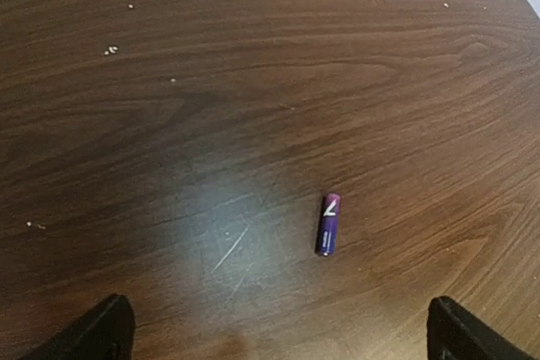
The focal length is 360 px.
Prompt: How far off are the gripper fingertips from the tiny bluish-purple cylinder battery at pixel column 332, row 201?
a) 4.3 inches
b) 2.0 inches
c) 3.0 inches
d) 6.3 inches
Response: d

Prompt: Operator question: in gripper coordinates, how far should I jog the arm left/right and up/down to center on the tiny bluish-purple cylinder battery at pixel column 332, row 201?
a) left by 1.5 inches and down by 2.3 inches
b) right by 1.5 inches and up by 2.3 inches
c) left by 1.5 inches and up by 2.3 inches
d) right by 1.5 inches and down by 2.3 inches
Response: d

